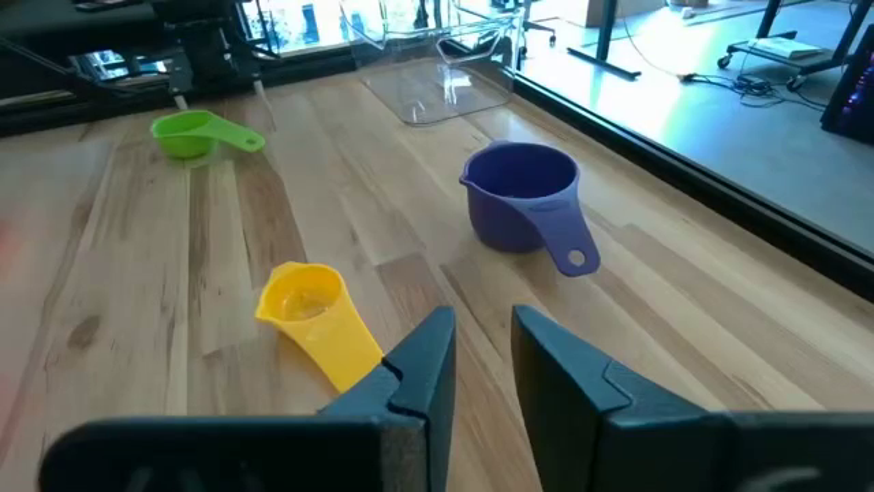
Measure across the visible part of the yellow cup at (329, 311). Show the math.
Real size ≈ 4.4 cm
Edges: (300, 345), (347, 292)
Apparent size = √((347 − 300)² + (345 − 292)²) = 71 px
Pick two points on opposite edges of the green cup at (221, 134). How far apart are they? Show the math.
Real size ≈ 11.5 cm
Edges: (153, 134), (260, 134)
Apparent size = 260 − 153 = 107 px
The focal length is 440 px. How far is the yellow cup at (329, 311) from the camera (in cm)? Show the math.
Distance from the camera = focal length × real size / apparent size = 440 × 4.4 / 71 = 27.3 cm
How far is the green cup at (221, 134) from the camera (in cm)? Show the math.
Distance from the camera = focal length × real size / apparent size = 440 × 11.5 / 107 = 47.3 cm
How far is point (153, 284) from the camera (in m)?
0.333
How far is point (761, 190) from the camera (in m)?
1.833
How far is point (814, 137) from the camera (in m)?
2.167
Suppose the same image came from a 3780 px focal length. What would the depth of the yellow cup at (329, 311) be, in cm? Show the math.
Distance from the camera = focal length × real size / apparent size = 3780 × 4.4 / 71 = 234.3 cm
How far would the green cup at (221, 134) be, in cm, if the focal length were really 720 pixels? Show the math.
Distance from the camera = focal length × real size / apparent size = 720 × 11.5 / 107 = 77.4 cm
